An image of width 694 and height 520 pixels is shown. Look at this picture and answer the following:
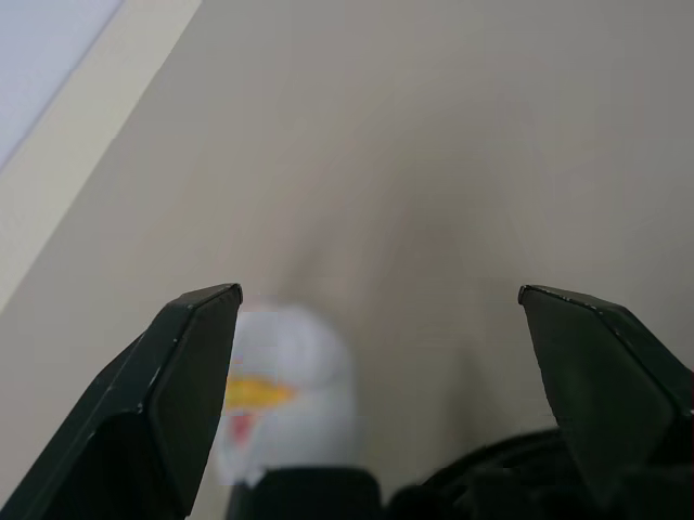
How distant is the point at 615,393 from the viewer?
0.223 feet

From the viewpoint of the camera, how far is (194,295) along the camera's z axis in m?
0.089

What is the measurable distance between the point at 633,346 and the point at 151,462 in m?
0.075

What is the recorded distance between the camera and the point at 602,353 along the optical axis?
2.81 inches

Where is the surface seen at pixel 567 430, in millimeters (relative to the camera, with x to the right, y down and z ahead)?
(42, 32, 81)

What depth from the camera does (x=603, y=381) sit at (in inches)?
2.78

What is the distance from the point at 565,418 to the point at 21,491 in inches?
3.47

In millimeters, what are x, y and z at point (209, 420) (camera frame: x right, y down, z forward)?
(-25, 28, 76)

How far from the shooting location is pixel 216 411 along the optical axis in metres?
0.080

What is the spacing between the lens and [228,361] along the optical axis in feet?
0.297

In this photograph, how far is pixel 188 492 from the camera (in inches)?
2.66

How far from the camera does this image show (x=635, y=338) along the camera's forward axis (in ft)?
0.225

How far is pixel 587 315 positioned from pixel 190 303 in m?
0.072

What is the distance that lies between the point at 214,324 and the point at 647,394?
0.072 m

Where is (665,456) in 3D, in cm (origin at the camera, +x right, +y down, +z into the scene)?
(4.6, 2.8, 6.1)

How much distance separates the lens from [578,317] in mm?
79
